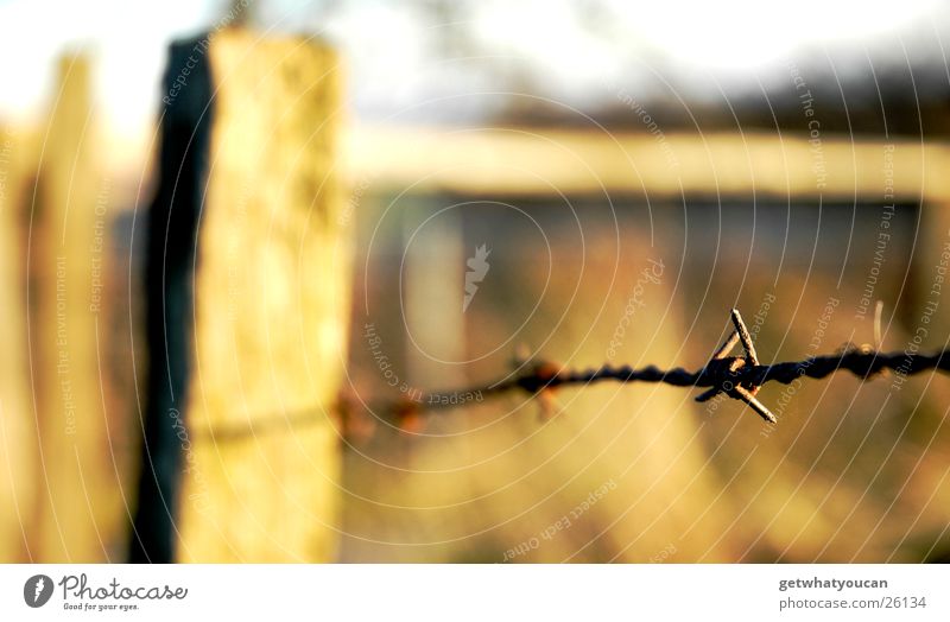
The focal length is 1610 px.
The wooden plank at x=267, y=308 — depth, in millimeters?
It's roughly 1117mm from the lens.
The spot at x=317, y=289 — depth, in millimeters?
It's roughly 1130mm from the lens.
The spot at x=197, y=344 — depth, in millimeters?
It's roughly 1098mm from the lens.
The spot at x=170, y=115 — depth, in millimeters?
It's roughly 1100mm from the lens.
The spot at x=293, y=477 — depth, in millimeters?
It's roughly 1133mm from the lens.
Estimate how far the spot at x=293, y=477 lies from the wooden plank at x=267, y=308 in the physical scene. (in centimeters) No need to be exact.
Estimated: 12cm.
